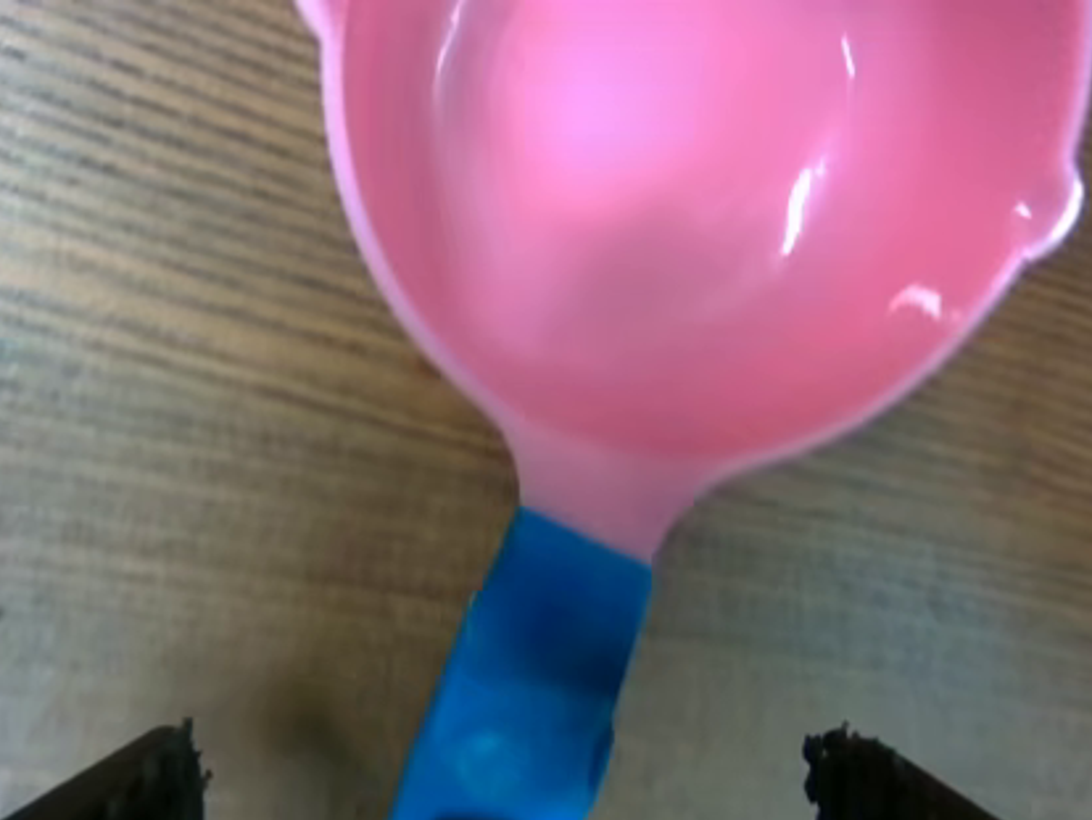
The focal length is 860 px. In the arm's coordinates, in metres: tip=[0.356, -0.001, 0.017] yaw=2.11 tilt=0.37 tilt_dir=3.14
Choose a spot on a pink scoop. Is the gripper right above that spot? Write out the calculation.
Pink scoop: pixel (702, 201)
Going straight down, the gripper lands at: (507, 751)
Error right in the image ≈ 0.028 m
Error up in the image ≈ 0.067 m
Image right, in the arm's axes = (cos(yaw), sin(yaw)) = (cos(2.11), sin(2.11)) = (-0.513, 0.858)
Image up, in the arm's axes = (-sin(yaw), cos(yaw)) = (-0.858, -0.513)
Move = error right × image right + error up × image up = 0.028 × (-0.513, 0.858) + 0.067 × (-0.858, -0.513) = (-0.072, -0.010) m
Target = tip + move = (0.356, -0.001) + (-0.072, -0.010) = (0.284, -0.011) m
Length of the move = √((-0.072)² + (-0.010)²) = 0.073 m
Lined up (within 0.02 m)? 0.073 ≥ 0.02, so no
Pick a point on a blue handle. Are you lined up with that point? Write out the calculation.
Blue handle: pixel (505, 773)
Going straight down, the gripper lands at: (507, 751)
Error right in the image ≈ -0.001 m
Error up in the image ≈ -0.003 m
Image right, in the arm's axes = (cos(yaw), sin(yaw)) = (cos(2.11), sin(2.11)) = (-0.513, 0.858)
Image up, in the arm's axes = (-sin(yaw), cos(yaw)) = (-0.858, -0.513)
Move = error right × image right + error up × image up = -0.001 × (-0.513, 0.858) + (-0.003) × (-0.858, -0.513) = (0.003, 0.001) m
Target = tip + move = (0.356, -0.001) + (0.003, 0.001) = (0.359, 0.000) m
Length of the move = √(0.003² + 0.001²) = 0.003 m
Lined up (within 0.02 m)? 0.003 < 0.02, so yes
